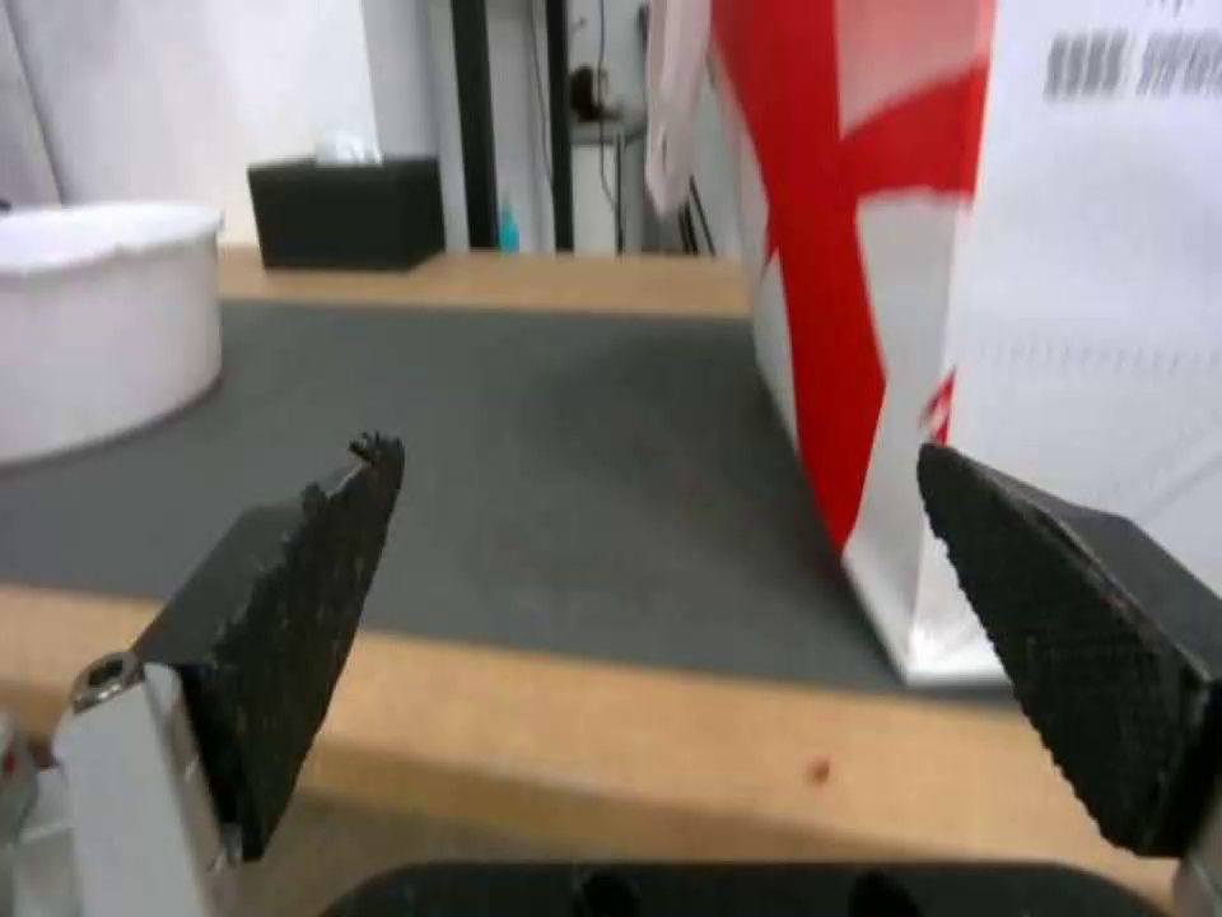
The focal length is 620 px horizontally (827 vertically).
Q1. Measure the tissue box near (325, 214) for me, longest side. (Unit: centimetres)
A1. I'd put the tissue box near (325, 214) at 23.3 centimetres.

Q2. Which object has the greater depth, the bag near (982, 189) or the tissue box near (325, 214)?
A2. The tissue box is the farther one.

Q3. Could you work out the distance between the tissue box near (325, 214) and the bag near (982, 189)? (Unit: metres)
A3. 0.767 metres

